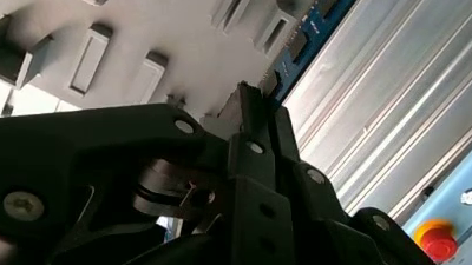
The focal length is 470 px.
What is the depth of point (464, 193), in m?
0.393
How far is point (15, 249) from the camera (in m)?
0.069
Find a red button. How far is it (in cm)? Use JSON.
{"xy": [439, 244], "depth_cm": 39.9}
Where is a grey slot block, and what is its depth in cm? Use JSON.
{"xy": [98, 37], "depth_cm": 35.1}
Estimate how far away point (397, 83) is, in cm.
38.3
